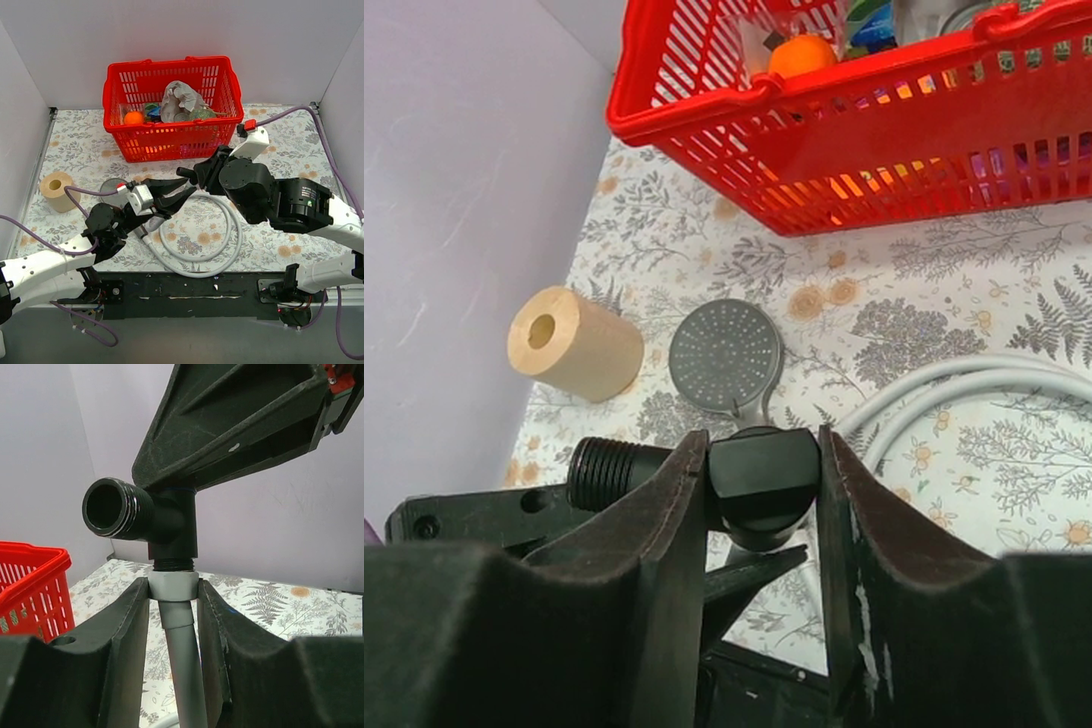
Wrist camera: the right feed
the point at (x=1069, y=291) distance from lens ... 18.8 in
dist the point at (x=412, y=64) to the black fitting at pixel (x=760, y=483) ... 30.6 in
viewer distance to the point at (x=1066, y=506) ... 16.9 in
